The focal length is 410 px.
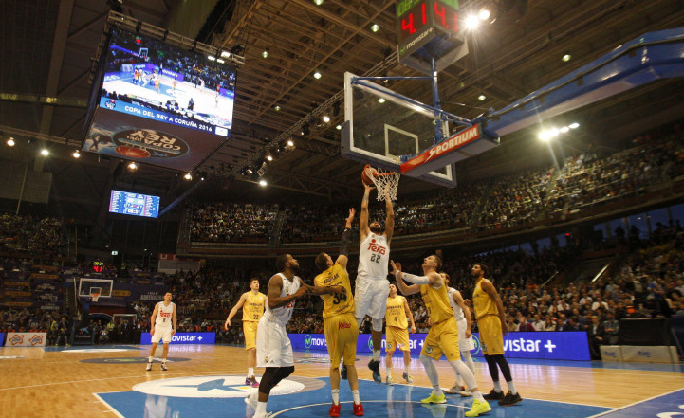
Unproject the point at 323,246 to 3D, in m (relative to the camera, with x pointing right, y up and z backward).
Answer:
(-1.30, -2.74, -29.62)

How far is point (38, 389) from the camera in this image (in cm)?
717

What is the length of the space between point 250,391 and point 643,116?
2296 cm

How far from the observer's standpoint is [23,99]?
820 inches

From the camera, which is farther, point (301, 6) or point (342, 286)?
point (301, 6)

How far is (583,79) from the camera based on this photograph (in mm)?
6157

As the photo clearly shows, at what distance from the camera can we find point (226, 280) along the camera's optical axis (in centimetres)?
3270

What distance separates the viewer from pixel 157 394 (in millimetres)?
6514

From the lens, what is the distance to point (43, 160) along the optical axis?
97.2 feet

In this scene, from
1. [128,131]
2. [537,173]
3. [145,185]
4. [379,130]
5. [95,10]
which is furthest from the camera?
[145,185]

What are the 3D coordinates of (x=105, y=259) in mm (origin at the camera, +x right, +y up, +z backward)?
(-20097, -4281, -34851)

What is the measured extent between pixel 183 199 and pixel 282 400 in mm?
30872

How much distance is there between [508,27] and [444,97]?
4249 millimetres

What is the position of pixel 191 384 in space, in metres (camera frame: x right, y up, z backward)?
(-2.88, -3.35, -7.81)

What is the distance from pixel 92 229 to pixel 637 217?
38.2 m

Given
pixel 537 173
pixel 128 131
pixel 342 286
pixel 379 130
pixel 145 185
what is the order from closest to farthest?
pixel 342 286 → pixel 379 130 → pixel 128 131 → pixel 537 173 → pixel 145 185

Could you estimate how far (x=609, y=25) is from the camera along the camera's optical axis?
575 inches

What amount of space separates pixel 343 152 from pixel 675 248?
15916mm

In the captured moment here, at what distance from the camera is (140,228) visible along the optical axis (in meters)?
37.0

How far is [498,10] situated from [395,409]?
10934mm

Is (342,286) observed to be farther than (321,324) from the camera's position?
No

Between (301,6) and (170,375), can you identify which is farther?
(301,6)

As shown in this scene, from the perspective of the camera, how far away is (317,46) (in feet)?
52.1
